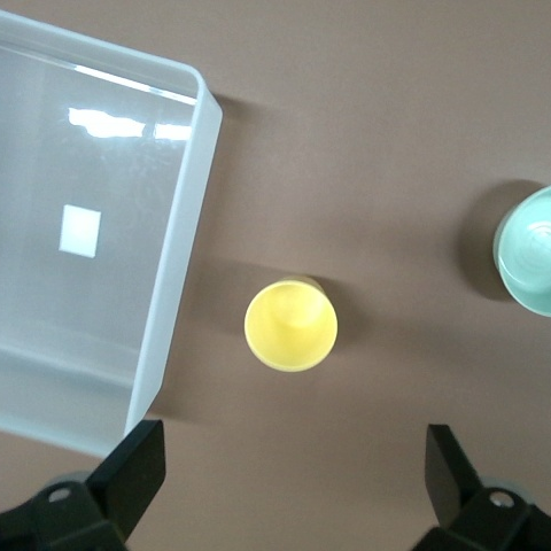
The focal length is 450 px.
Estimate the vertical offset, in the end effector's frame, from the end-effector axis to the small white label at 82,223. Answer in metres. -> Move 0.094 metres up.
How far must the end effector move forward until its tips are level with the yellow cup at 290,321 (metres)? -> The yellow cup at 290,321: 0.286 metres.
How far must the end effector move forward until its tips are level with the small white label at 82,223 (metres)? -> The small white label at 82,223: 0.277 metres.
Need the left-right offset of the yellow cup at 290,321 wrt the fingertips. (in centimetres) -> Just about 2.3 centimetres left.
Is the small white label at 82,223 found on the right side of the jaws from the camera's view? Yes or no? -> no
